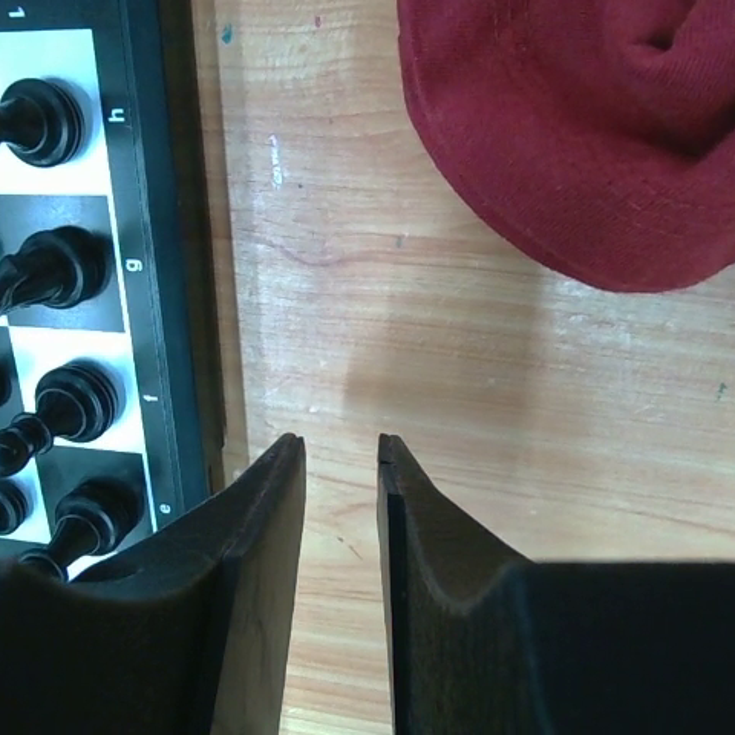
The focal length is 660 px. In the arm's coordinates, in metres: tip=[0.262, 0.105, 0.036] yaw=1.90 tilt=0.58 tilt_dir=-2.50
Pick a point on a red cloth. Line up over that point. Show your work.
Red cloth: pixel (666, 137)
Where the gripper would land: (359, 415)
Error right in the picture ≈ 0.057 m
Error up in the picture ≈ 0.066 m
Picture right, in the arm's axes = (cos(yaw), sin(yaw)) = (cos(1.90), sin(1.90)) = (-0.323, 0.946)
Picture up, in the arm's axes = (-sin(yaw), cos(yaw)) = (-0.946, -0.323)
Move = error right × picture right + error up × picture up = 0.057 × (-0.323, 0.946) + 0.066 × (-0.946, -0.323) = (-0.081, 0.033) m
New position = tip + move = (0.262, 0.105) + (-0.081, 0.033) = (0.181, 0.138) m
Length of the move = √((-0.081)² + 0.033²) = 0.087 m
Lined up already (within 0.02 m)? 0.087 ≥ 0.02, so no
